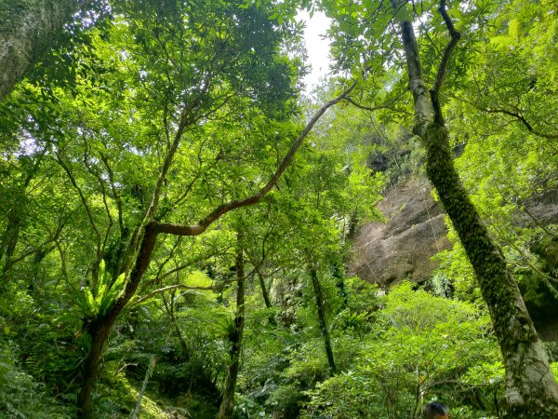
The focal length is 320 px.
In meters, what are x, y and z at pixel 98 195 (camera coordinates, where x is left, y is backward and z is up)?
(4.83, -8.63, 0.38)

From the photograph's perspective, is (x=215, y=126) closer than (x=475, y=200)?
Yes

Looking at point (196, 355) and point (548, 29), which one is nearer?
point (548, 29)

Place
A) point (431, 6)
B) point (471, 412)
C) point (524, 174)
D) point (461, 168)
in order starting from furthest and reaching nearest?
1. point (461, 168)
2. point (524, 174)
3. point (471, 412)
4. point (431, 6)

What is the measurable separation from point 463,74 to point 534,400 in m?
3.44

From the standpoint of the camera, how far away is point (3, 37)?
88.2 inches

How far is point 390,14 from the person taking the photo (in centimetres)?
345

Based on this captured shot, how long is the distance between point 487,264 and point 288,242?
3558mm

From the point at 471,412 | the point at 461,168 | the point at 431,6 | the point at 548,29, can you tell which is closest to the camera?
the point at 431,6

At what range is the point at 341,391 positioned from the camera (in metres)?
5.24

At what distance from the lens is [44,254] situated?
34.9 ft

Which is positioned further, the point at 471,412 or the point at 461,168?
the point at 461,168

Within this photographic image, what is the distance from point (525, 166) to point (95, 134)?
894cm

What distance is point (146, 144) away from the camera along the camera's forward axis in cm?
693

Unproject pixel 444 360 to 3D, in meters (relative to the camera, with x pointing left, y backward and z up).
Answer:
(-2.11, -4.14, -1.93)

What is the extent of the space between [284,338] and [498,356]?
20.8 feet

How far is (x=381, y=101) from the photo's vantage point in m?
4.33

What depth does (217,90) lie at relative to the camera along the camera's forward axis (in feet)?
16.9

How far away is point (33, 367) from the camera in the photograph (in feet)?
17.6

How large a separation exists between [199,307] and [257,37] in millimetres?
8845

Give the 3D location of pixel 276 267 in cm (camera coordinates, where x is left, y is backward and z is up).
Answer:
(4, -623, -112)

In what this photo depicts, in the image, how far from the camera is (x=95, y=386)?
5863 millimetres

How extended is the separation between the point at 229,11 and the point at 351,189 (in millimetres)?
6612
